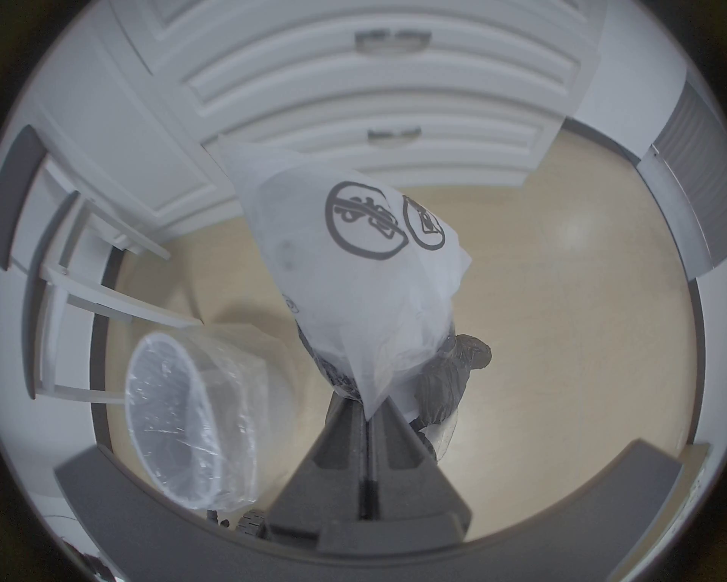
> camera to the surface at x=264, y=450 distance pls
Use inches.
~7.0 inches
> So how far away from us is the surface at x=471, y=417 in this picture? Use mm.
~312 millimeters
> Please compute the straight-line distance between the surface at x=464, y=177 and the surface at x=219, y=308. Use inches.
~29.1 inches
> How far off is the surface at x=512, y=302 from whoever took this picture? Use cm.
~36.9 centimeters
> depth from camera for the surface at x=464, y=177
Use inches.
~17.7 inches
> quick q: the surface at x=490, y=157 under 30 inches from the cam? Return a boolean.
True
